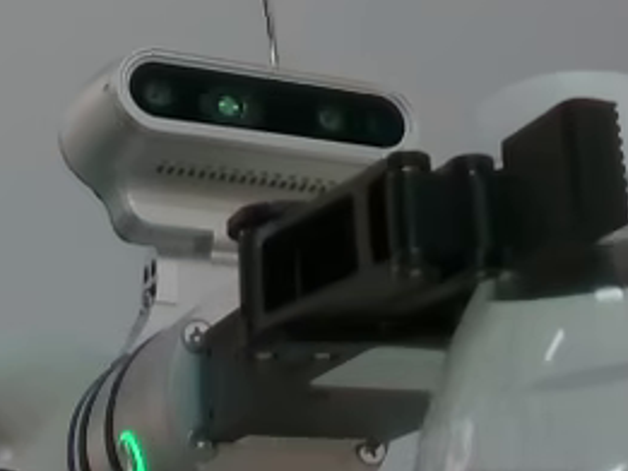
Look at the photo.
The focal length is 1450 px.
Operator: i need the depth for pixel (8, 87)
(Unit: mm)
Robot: 790
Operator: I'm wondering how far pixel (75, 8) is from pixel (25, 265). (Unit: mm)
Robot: 145
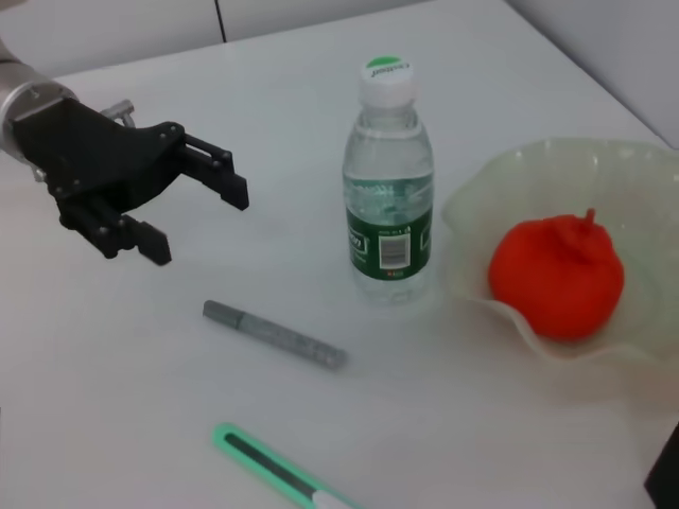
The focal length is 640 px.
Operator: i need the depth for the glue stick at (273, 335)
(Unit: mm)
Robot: 451
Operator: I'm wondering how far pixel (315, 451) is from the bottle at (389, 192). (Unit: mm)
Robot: 168
